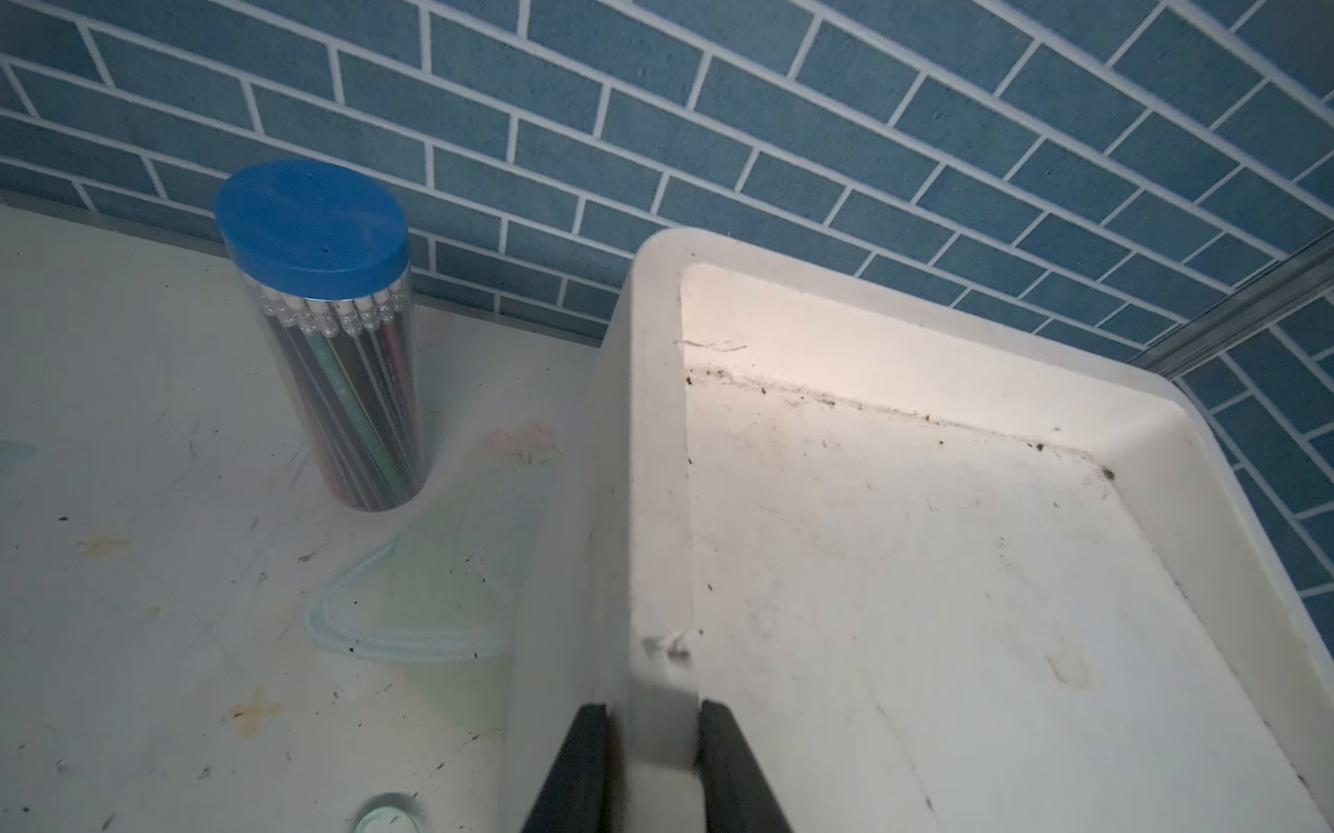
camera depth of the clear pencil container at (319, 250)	0.189 metres.
